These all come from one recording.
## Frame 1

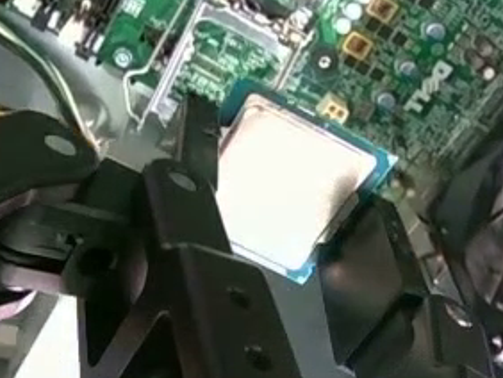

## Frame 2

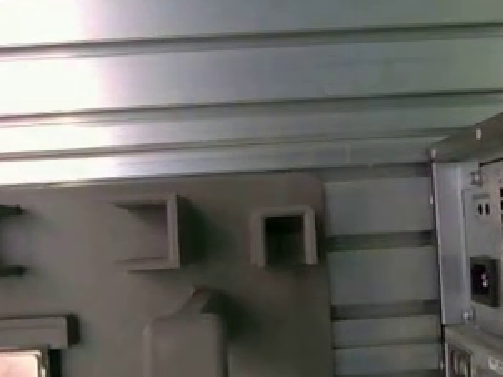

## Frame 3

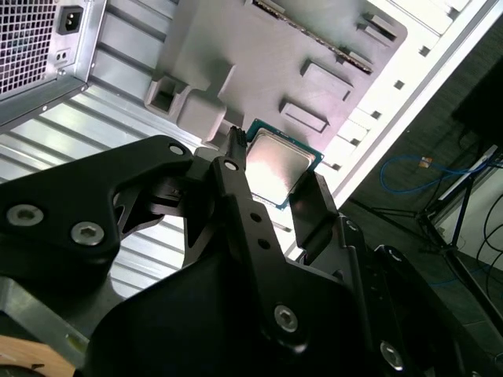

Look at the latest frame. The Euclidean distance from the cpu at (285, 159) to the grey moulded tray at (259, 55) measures 22.1 centimeters.
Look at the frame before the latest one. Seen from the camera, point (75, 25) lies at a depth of 38.8 centimeters.
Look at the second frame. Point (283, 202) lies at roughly 37.6 centimeters from the camera.
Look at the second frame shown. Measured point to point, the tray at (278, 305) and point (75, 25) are 20.0 centimeters apart.
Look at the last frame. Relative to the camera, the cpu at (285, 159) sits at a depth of 14.8 centimeters.
